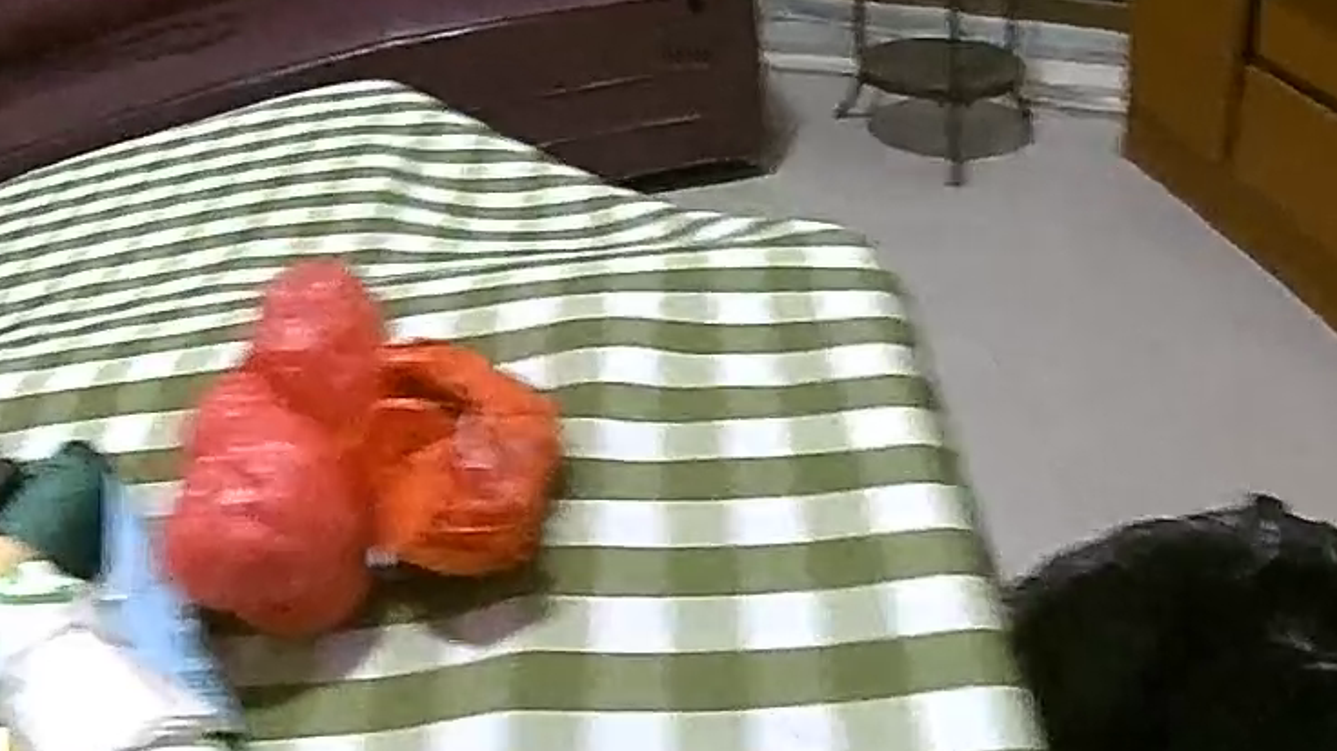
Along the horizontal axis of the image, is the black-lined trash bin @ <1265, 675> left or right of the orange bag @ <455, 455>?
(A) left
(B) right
(B)
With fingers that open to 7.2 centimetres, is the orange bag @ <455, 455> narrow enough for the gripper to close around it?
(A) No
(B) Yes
(B)
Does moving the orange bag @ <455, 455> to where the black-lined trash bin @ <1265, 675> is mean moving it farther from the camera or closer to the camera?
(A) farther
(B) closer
(A)
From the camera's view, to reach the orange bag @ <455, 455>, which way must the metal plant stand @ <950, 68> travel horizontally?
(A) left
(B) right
(A)
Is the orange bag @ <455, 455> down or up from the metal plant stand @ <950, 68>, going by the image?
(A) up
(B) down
(B)
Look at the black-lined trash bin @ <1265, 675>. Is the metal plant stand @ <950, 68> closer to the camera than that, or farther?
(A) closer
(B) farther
(B)
